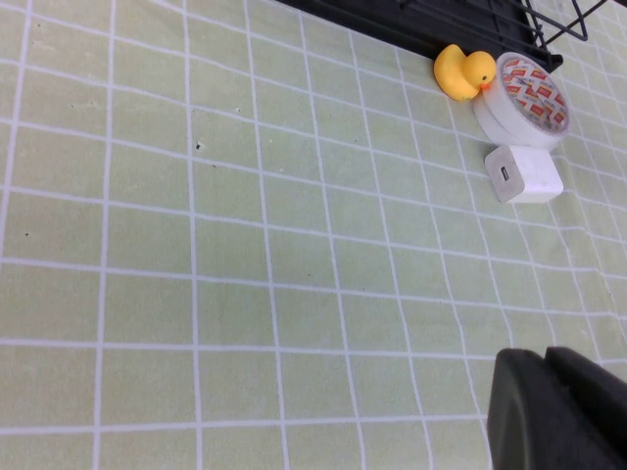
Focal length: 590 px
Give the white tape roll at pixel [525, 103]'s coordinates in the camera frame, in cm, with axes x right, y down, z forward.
[20.6, -13.4, 57.0]
